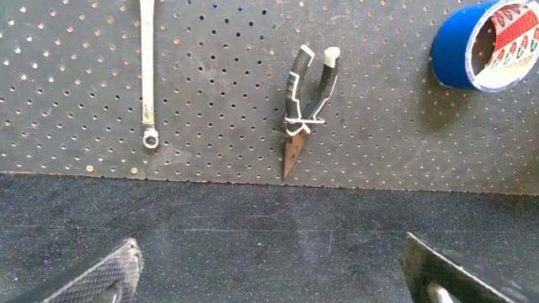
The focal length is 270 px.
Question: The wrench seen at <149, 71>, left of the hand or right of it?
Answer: left

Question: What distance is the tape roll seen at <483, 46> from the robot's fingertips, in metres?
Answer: 0.389 metres

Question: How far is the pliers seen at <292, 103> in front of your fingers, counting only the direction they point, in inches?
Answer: 8.5 inches

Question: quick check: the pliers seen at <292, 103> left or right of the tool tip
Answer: right

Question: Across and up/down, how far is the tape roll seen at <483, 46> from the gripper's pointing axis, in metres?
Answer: 0.248 metres right and 0.042 metres up

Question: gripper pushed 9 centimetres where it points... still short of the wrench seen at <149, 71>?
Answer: yes

